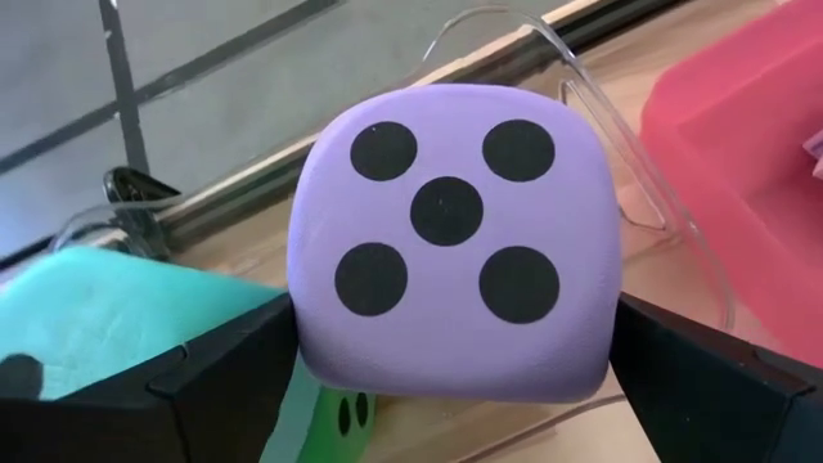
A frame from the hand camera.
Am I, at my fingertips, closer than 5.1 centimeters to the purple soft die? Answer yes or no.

yes

